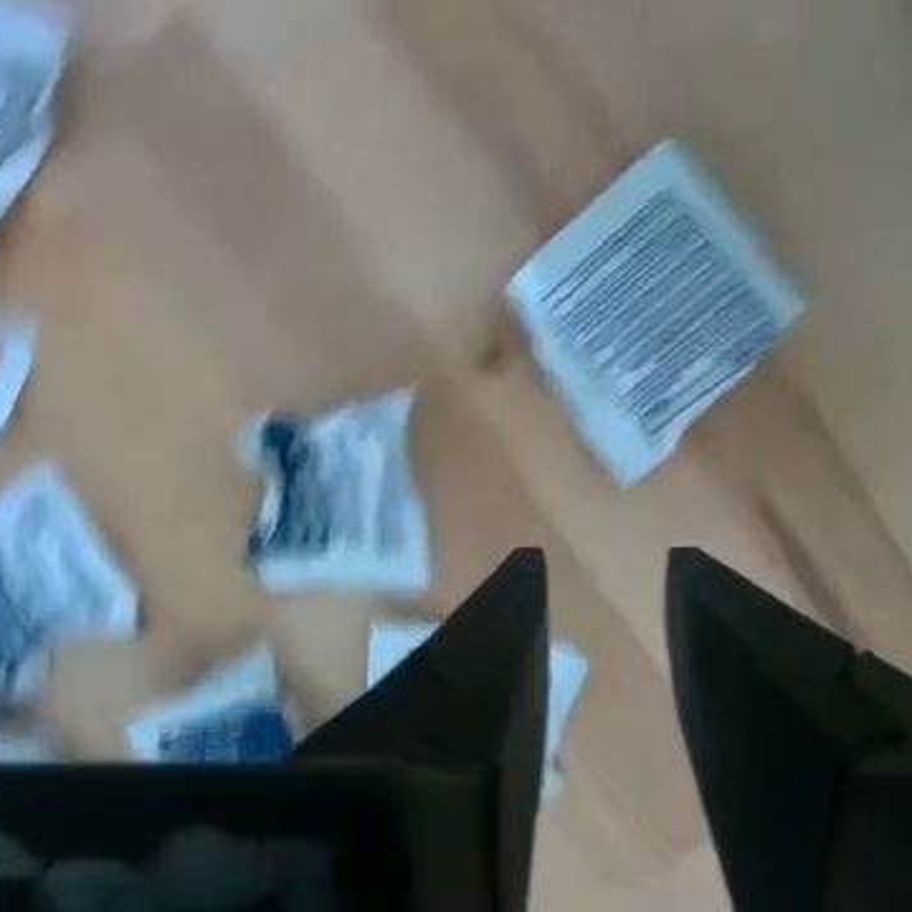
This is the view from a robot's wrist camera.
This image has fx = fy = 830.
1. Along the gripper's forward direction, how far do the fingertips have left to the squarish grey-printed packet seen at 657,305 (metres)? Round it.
0.07 m from the fingertips.
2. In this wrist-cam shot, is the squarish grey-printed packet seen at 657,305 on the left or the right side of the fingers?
Going by the photo, right.
